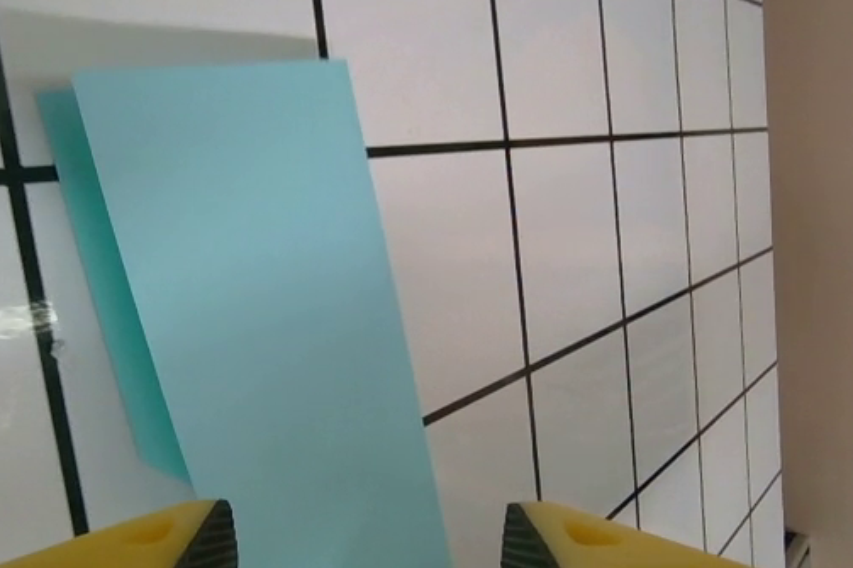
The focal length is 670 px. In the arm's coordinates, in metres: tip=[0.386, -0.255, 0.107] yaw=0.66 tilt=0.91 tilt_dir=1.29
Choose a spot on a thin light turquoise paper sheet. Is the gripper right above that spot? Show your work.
Thin light turquoise paper sheet: at (236, 185)
Where the gripper would land: (80, 435)
Gap right in the image ~ 0.038 m
Gap up in the image ~ 0.064 m
Image right, in the arm's axes = (cos(yaw), sin(yaw)) = (cos(0.66), sin(0.66)) = (0.790, 0.613)
Image up, in the arm's axes = (-sin(yaw), cos(yaw)) = (-0.613, 0.790)
Move = gap right * image right + gap up * image up = 0.038 * (0.790, 0.613) + 0.064 * (-0.613, 0.790) = (-0.009, 0.074) m
Target = tip + move = (0.386, -0.255) + (-0.009, 0.074) = (0.377, -0.181) m
Distance to move = sqrt((-0.009)**2 + 0.074**2) = 0.075 m
Lined up (within 0.02 m)? 0.075 >= 0.02, so no
